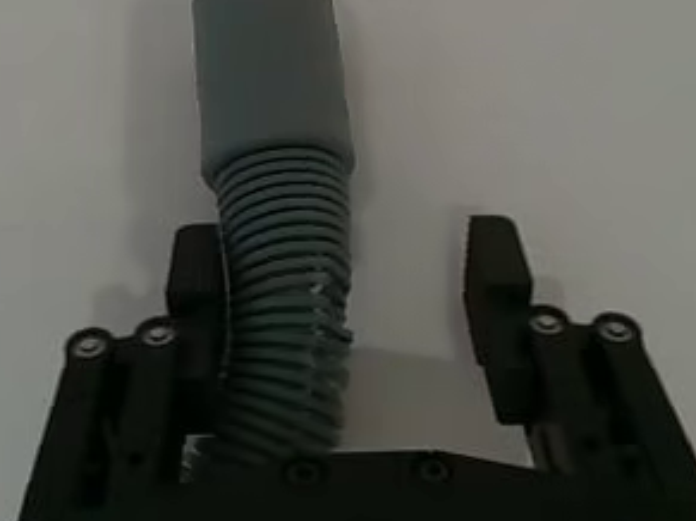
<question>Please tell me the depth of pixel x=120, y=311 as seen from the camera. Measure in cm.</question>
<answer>17.3 cm.</answer>
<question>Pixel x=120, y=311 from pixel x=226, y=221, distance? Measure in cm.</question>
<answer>2.6 cm.</answer>
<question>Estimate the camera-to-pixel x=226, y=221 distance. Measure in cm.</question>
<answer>16.8 cm.</answer>
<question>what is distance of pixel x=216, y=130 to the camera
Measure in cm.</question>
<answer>16.7 cm.</answer>
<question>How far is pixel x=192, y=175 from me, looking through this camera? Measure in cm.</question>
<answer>17.9 cm.</answer>
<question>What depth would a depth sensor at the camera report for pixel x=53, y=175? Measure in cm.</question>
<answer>18.0 cm.</answer>
